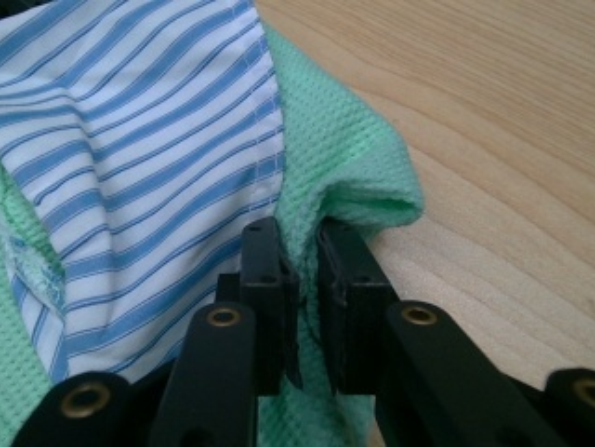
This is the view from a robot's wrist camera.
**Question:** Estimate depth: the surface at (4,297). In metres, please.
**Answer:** Looks like 0.09 m.

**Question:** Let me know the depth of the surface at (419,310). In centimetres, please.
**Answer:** Somewhere near 7 cm.

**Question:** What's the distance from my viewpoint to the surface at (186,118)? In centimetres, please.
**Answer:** About 9 cm from the camera.

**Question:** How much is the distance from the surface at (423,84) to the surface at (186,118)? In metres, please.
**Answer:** 0.09 m

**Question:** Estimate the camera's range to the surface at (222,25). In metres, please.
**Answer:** Close to 0.12 m.

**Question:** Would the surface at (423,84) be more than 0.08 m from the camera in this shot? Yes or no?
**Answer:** yes

